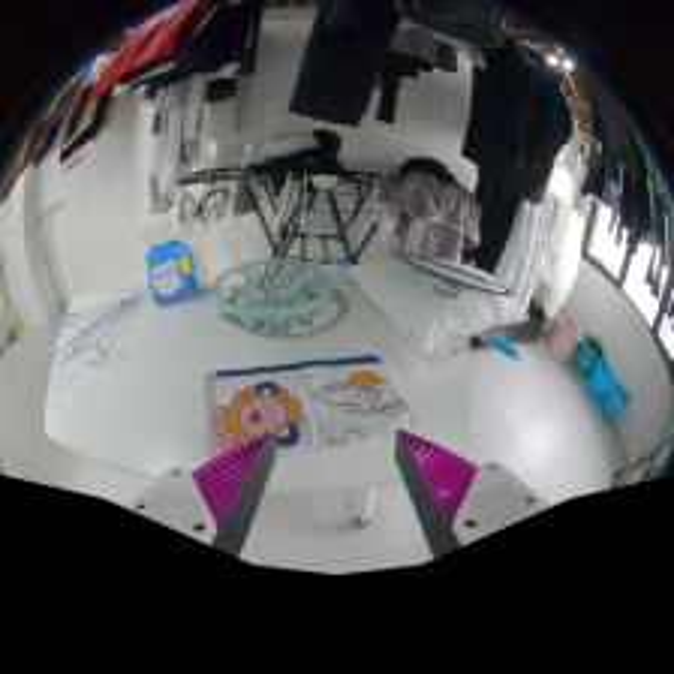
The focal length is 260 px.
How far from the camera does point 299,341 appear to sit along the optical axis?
59.9 cm

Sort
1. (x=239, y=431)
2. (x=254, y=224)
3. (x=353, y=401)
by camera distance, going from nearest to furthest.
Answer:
(x=239, y=431) → (x=353, y=401) → (x=254, y=224)

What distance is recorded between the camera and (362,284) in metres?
0.701

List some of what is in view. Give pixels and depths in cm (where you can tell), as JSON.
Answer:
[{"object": "white table", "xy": [151, 392], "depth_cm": 41.7}, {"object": "wire rack", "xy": [314, 206]}, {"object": "blue detergent bottle", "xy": [170, 272], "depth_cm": 60.3}, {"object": "small white towel", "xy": [311, 404], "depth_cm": 45.3}, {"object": "glass plate", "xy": [284, 293]}]

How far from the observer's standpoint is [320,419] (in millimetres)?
430

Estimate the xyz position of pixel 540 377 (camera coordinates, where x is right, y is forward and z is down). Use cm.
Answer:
(179.3, 178.8, 36.8)

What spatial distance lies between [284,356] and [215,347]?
0.161 meters

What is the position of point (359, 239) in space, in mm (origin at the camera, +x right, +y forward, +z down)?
(145, 1637, -631)

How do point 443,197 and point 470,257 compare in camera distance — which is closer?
point 443,197

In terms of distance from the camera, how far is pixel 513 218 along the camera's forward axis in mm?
1097

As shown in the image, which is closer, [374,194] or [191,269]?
[191,269]

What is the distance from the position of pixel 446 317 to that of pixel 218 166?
158.8 centimetres

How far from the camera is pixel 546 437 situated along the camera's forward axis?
129.2 cm

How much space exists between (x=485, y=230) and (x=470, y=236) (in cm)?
19.3

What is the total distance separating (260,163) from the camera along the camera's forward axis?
112.8cm

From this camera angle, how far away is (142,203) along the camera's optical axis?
4.186 feet

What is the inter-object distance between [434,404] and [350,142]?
5.240 feet

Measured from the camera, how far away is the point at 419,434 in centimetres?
43.2
